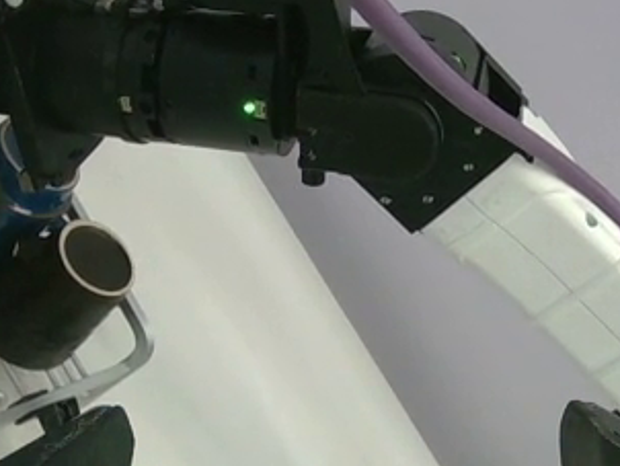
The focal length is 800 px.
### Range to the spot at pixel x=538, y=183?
The spot at pixel x=538, y=183 sits about 31.2 centimetres away.

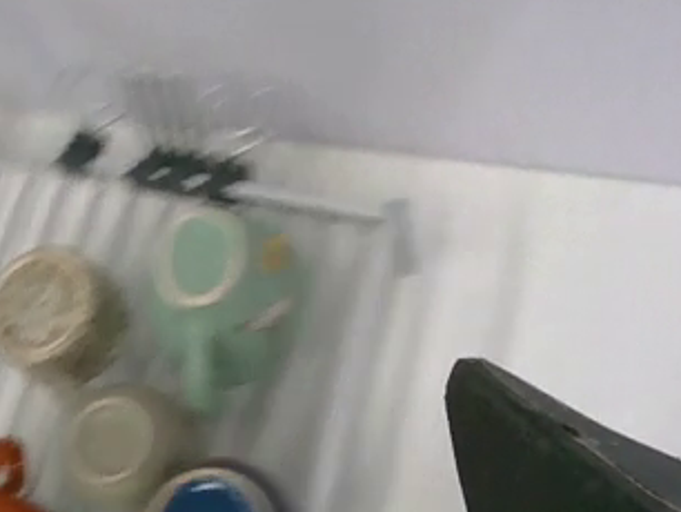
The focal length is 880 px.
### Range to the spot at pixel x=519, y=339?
The spot at pixel x=519, y=339 sits about 49.4 centimetres away.

